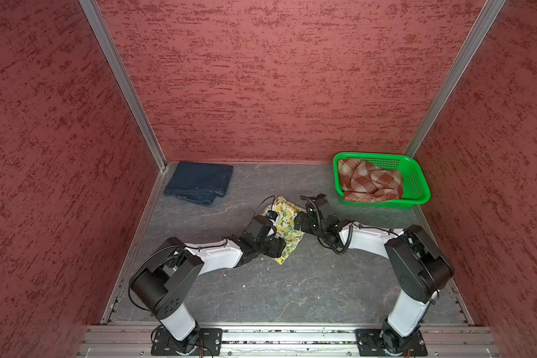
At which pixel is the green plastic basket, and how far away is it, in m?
(416, 189), 1.086 m
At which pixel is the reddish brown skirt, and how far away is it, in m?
(360, 181), 1.112 m
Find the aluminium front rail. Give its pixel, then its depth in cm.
(105, 338), 134.8 cm
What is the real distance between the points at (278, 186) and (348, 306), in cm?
56.3
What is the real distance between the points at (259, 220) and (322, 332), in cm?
40.9
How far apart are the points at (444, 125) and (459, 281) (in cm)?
59.1
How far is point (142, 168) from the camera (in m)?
1.099
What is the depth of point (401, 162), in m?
1.160
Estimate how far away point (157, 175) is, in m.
1.241
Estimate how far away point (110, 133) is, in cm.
87.7
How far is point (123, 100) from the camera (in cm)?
96.8
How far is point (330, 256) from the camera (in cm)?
94.1
